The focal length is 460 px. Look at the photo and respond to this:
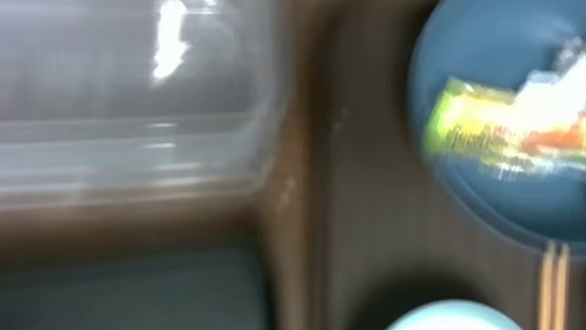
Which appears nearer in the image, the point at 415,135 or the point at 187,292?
the point at 187,292

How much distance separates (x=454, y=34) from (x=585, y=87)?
0.099 m

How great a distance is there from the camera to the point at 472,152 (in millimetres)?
297

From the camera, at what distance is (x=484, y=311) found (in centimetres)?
29.2

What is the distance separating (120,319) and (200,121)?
0.130 meters

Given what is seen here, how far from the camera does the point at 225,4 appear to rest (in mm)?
329

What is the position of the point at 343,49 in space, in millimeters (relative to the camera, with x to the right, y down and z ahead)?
(37, -82, 330)

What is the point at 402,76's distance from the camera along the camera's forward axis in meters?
0.329

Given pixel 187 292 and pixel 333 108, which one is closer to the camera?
pixel 187 292

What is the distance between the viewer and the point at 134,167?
0.296 m

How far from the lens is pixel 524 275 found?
0.302 meters

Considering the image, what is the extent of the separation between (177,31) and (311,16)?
0.092 m

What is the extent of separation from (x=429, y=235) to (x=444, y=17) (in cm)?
14.6

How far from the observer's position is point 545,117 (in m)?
0.300

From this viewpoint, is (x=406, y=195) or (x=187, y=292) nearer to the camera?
(x=187, y=292)

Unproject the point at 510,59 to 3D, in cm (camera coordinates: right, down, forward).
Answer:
(16.5, -8.0, 33.5)

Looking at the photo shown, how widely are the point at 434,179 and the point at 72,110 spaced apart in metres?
0.239

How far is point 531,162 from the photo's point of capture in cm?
29.3

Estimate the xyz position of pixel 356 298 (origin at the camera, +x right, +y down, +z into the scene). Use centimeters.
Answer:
(4.1, 8.7, 29.0)

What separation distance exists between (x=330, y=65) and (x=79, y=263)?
0.205 meters

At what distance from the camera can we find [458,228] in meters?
0.307
